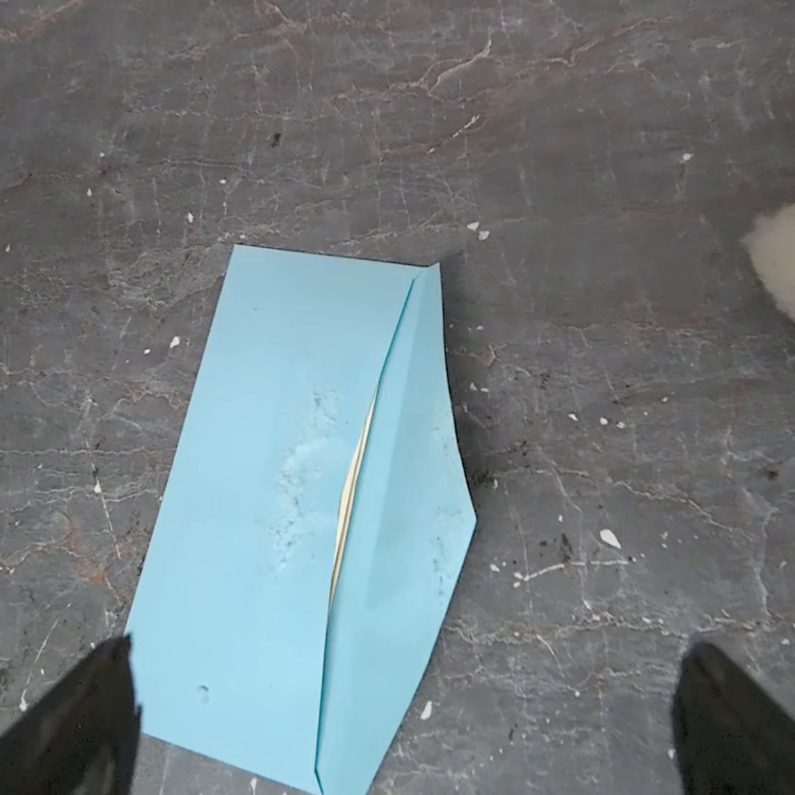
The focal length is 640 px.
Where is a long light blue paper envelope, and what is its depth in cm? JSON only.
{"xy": [286, 615], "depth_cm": 28.7}
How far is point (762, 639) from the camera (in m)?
0.25
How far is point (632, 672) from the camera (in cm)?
25.9
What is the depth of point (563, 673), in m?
0.26
